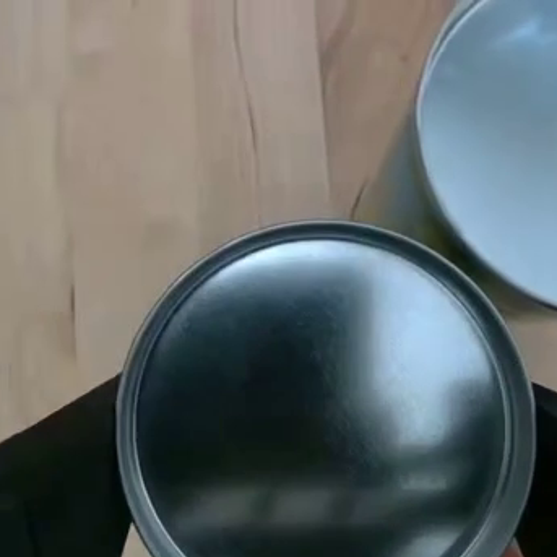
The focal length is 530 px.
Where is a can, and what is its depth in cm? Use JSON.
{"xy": [322, 403], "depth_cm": 8.1}
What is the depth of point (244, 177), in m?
0.186
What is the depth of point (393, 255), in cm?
8.3
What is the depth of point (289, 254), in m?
0.084
